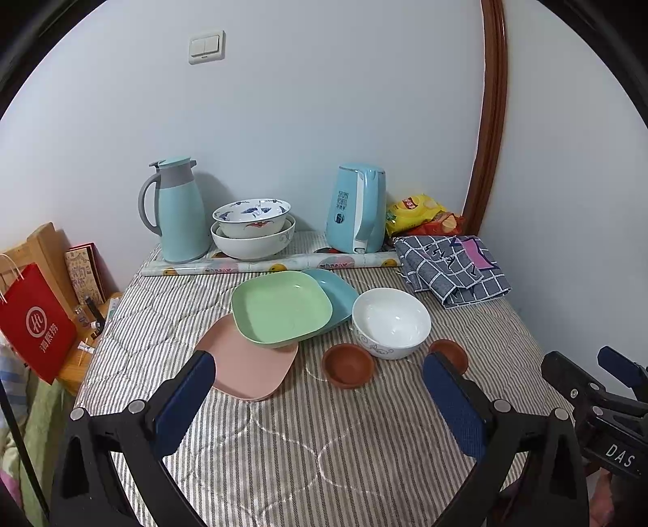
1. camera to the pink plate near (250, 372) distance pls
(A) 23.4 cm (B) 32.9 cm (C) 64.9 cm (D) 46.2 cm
(B)
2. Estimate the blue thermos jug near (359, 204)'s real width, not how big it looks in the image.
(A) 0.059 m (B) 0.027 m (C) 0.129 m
(C)
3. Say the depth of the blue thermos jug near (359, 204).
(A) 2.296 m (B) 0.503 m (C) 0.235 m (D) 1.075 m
(B)
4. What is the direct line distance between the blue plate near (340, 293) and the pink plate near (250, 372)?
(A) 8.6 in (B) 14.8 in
(A)
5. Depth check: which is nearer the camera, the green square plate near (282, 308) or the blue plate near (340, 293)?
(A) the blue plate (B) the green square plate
(B)
